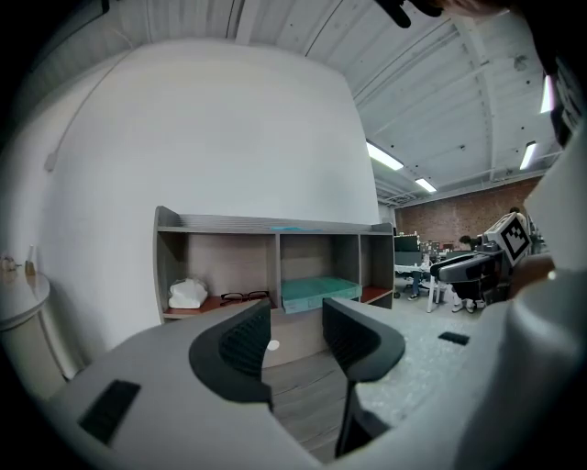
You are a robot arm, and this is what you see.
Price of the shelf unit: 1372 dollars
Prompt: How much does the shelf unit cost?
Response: The shelf unit costs 1372 dollars.

Prompt: How far is the spot at (342,293) from the teal book near (316,293), in cm? Round it. Don't use digits.
Response: eight centimetres

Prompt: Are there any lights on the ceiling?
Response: Yes, there are.

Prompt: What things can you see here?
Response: I can see a shelf unit, a teal flat block, a pair of dark-framed glasses, a crumpled white item, a black-and-white square marker, ceiling lights and a brick wall.

Prompt: In this picture, how far from the camera is the spot at (342,293), in cm? Round it. Don't use digits.
Response: thirty-eight centimetres

Prompt: distance camera the spot at (194,268)
Answer in cm. Round it. Don't use digits.
Response: thirty-eight centimetres

Prompt: Camera distance of the teal book near (316,293), in cm? Round it. Don't use digits.
Response: thirty-seven centimetres

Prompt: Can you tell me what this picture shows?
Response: A gripper is pointed at a grey shelf unit holding a few items against a white wall, with a workspace in the background.

